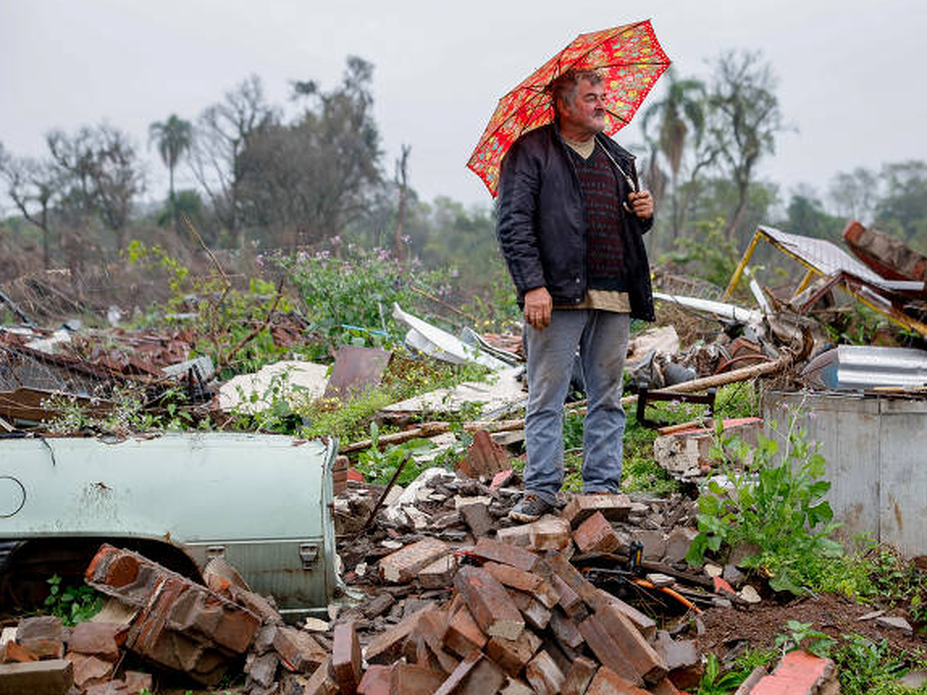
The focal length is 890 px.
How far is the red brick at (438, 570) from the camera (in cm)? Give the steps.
Edges: (419, 585), (458, 562)
Real span ≈ 18.7 cm
Apparent span = √((458 − 419)² + (585 − 562)²) = 45 px
Depth = focal length × real span ÷ apparent span = 890 × 18.7 ÷ 45 = 369.8 cm
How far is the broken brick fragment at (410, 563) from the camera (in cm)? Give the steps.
Edges: (381, 579), (447, 544)
Real span ≈ 32.5 cm
Apparent span = √((447 − 381)² + (579 − 544)²) = 75 px
Depth = focal length × real span ÷ apparent span = 890 × 32.5 ÷ 75 = 385.7 cm
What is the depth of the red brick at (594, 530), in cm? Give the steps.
Edges: (572, 539), (621, 539)
Real span ≈ 19.8 cm
Apparent span = 621 − 572 = 49 px
Depth = focal length × real span ÷ apparent span = 890 × 19.8 ÷ 49 = 359.6 cm
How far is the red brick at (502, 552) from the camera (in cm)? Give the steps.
Edges: (473, 546), (539, 561)
Real span ≈ 23.9 cm
Apparent span = √((539 − 473)² + (561 − 546)²) = 68 px
Depth = focal length × real span ÷ apparent span = 890 × 23.9 ÷ 68 = 312.8 cm
